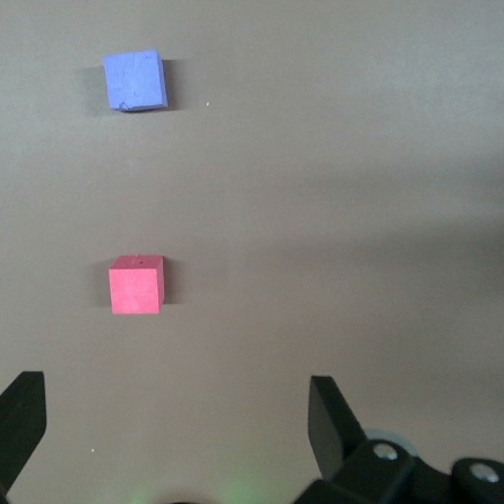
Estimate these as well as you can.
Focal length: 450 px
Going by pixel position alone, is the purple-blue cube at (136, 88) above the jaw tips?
Yes.
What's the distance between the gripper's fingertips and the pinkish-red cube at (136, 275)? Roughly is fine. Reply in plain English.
That's about 39 cm.
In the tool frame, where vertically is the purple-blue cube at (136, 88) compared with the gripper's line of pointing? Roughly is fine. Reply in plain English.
Approximately 19 cm up.
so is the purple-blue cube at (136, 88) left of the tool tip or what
Yes.
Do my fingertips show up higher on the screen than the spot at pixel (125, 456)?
Yes.
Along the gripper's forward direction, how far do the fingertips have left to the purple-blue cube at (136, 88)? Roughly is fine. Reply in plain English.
36 cm along the approach axis.
